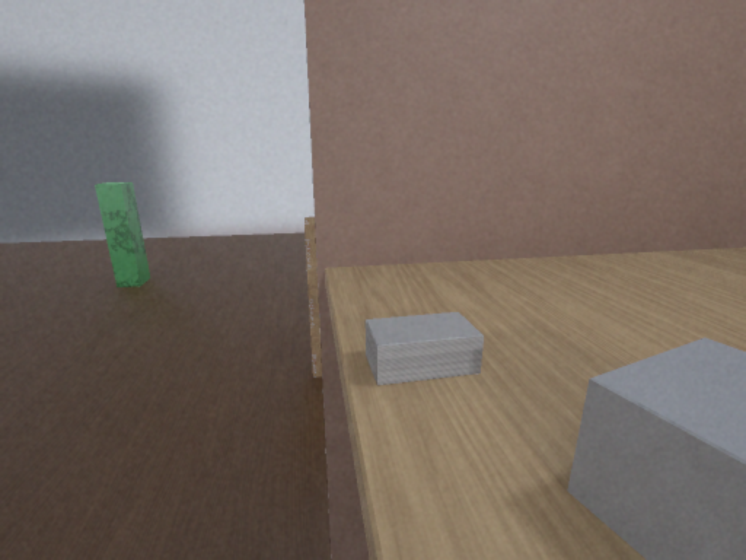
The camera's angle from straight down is 72°.
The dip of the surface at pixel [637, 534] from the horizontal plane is 90°.
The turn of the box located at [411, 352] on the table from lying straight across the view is 12°.
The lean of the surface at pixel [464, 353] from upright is 0°.
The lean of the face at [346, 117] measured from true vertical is 0°.
